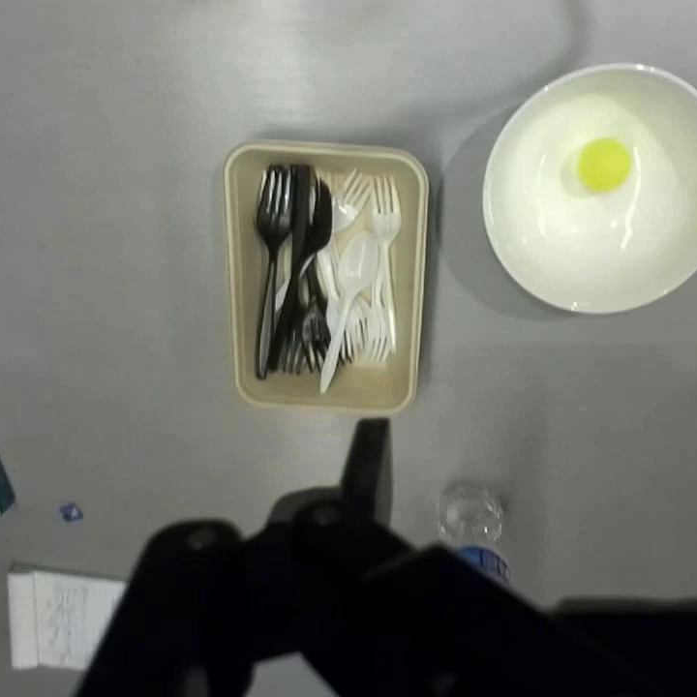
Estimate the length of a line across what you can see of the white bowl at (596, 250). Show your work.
Real size ≈ 17.7 cm
Edge pixels: (608, 65), (608, 312)
Size in pixels = 312 - 65 = 247 px
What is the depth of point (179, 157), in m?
0.568
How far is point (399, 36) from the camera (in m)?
0.534
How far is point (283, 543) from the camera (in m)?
0.114
